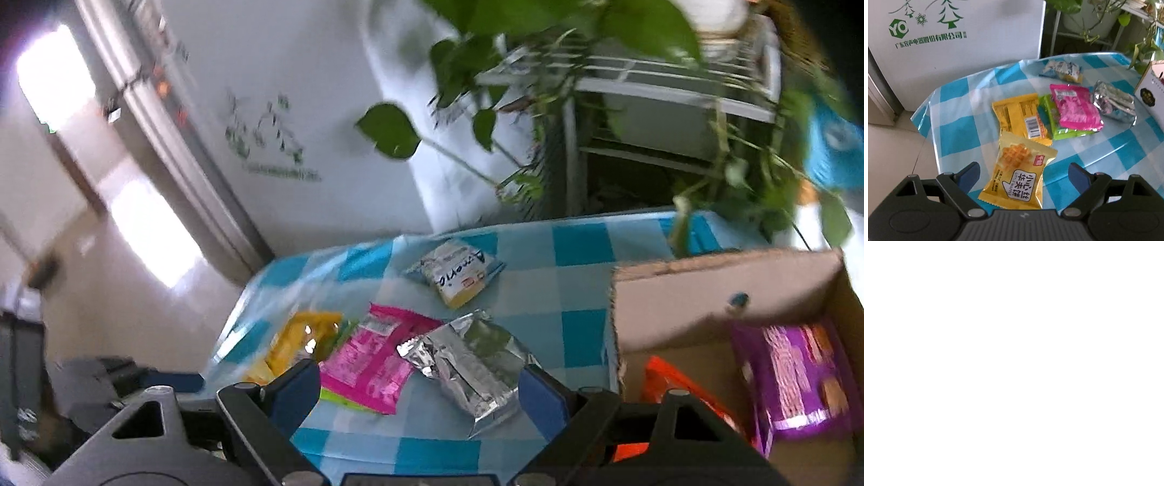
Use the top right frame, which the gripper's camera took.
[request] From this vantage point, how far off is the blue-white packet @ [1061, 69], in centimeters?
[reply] 29.0 cm.
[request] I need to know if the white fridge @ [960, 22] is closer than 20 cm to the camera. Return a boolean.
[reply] False
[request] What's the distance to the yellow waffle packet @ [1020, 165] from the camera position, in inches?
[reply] About 7.0 in from the camera.
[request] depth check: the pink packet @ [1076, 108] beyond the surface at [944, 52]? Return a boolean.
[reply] False
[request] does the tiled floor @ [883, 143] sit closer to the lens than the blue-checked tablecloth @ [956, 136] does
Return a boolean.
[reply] False
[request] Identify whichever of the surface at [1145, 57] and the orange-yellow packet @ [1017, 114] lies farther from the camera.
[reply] It's the surface at [1145, 57].
